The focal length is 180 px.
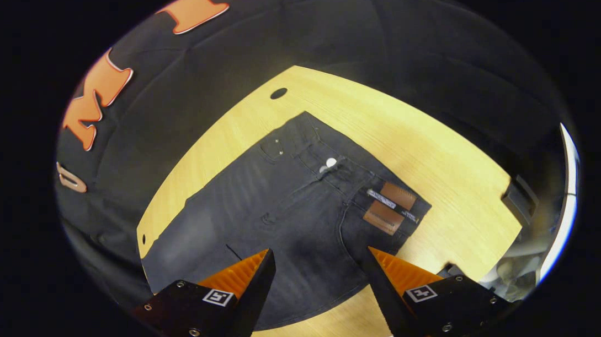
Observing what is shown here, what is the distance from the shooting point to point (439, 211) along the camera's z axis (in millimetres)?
180

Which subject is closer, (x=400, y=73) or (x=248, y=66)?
(x=248, y=66)

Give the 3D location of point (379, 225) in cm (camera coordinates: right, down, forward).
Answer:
(9.5, 7.8, 18.9)

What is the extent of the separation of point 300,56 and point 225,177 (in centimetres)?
50.0

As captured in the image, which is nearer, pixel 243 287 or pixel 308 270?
pixel 243 287

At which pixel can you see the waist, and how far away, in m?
[345, 168], 0.243 m

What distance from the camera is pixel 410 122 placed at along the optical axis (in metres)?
0.268

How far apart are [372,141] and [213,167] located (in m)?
0.382

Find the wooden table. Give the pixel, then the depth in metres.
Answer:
(400, 135), 0.263 metres

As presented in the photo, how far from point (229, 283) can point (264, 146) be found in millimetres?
314

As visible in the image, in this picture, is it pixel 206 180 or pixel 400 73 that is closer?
pixel 206 180

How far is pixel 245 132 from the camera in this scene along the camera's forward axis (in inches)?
17.29

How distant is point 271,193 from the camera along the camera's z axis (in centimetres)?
28.8

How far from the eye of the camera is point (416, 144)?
243 mm

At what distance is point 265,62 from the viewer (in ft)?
1.505

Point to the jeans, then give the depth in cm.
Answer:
(290, 218), 24.8 cm

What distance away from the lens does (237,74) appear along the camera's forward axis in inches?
17.51

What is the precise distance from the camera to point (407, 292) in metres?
0.056

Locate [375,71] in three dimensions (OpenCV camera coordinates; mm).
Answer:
(315, -488, 620)

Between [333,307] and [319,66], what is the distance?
0.761 metres
